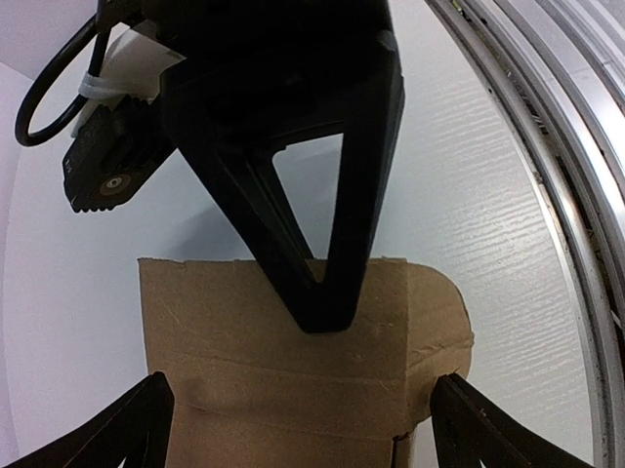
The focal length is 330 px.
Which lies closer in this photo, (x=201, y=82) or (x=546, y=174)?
(x=201, y=82)

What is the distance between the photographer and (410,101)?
7.37 inches

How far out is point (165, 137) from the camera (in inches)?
4.89

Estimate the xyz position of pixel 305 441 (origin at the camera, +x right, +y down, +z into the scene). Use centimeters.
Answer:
(0.1, 7.7, 10.3)

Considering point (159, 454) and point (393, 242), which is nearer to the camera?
point (159, 454)

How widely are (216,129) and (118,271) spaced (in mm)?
236

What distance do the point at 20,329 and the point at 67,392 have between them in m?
0.182

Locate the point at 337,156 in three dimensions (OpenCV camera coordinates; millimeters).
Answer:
(21, -43, 198)

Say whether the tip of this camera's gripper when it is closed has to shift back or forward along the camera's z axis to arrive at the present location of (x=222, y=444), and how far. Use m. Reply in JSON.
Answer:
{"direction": "forward", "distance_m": 0.024}

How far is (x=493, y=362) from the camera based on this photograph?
5.43 inches

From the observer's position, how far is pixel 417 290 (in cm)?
9.1

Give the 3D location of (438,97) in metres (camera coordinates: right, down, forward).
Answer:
(0.082, -0.079, 0.180)

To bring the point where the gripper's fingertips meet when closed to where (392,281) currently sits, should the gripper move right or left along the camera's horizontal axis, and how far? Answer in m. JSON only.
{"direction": "right", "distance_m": 0.025}

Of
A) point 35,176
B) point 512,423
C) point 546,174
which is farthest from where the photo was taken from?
point 35,176

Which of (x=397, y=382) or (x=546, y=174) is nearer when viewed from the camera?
(x=397, y=382)

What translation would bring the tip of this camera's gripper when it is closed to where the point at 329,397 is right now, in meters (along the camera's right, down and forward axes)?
(0.009, 0.002, 0.005)

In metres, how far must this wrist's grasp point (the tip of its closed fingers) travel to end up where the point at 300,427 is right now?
0.021

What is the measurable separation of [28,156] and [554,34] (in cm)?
74.1

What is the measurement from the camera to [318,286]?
0.300 feet

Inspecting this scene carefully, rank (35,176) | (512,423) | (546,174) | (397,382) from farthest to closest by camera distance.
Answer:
(35,176) > (546,174) > (397,382) > (512,423)

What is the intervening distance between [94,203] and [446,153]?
0.593 feet

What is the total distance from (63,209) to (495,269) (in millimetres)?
438

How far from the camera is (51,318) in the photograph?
12.04 inches

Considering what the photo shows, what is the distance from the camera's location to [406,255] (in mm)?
169

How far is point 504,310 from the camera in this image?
5.57 inches

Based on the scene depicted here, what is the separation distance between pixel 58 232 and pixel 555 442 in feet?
1.626

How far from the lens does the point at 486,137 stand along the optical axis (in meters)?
0.163
